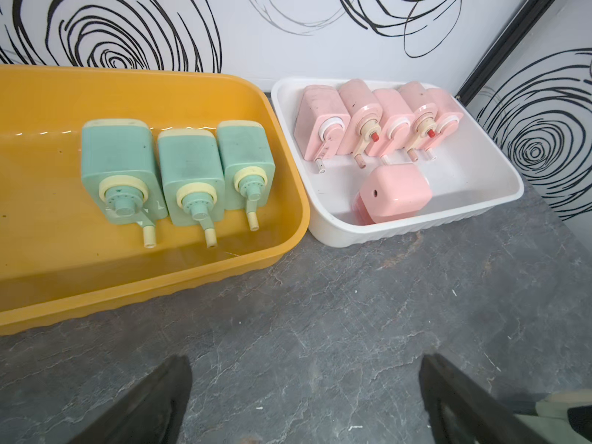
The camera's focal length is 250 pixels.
how far away is the surface at column 539, row 357 from the surface at column 579, row 130
A) 43.9cm
B) 77.6cm
C) 24.9cm
A) 43.9cm

Looking at this photo, what's the depth of the surface at column 458, row 232?
A) 38.3cm
B) 18.0cm
A) 38.3cm

What is the depth value of the surface at column 117, row 358?
A) 34.7cm
B) 21.7cm
B) 21.7cm

Tell me if the surface at column 539, row 357 is nearer to the camera than 23cm.
A) Yes
B) No
B) No

If you measured from the camera, would the surface at column 113, row 353 or the surface at column 516, row 382 be closer?
A) the surface at column 113, row 353
B) the surface at column 516, row 382
A) the surface at column 113, row 353

Which is farther away in this picture, the surface at column 579, row 130 or the surface at column 582, row 414?
A) the surface at column 582, row 414
B) the surface at column 579, row 130
B) the surface at column 579, row 130

Please estimate how far the surface at column 458, row 232 lies from the surface at column 113, row 353.
A) 102.1cm
B) 152.8cm
C) 68.3cm
D) 45.7cm
D) 45.7cm

